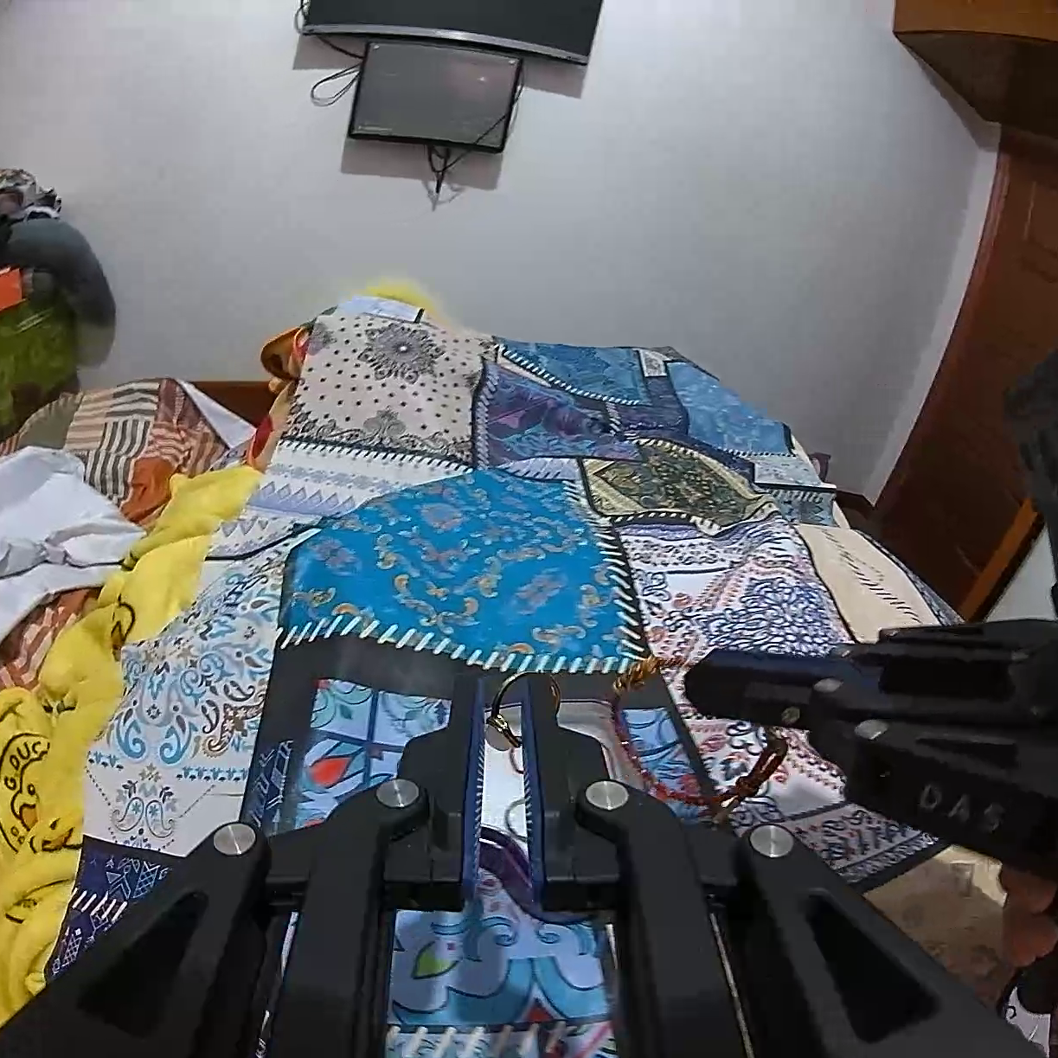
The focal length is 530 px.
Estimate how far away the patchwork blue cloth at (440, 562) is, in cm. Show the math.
Actual span ≈ 21.6 cm
Opposite edges: (298, 546), (628, 584)
Span in pixels = √((628 − 298)² + (584 − 546)²) = 332 px
Depth = focal length × actual span ÷ span in pixels = 530 × 21.6 ÷ 332 = 34.5 cm
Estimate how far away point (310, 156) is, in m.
1.015
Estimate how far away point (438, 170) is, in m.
1.104
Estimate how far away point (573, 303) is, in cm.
140.1
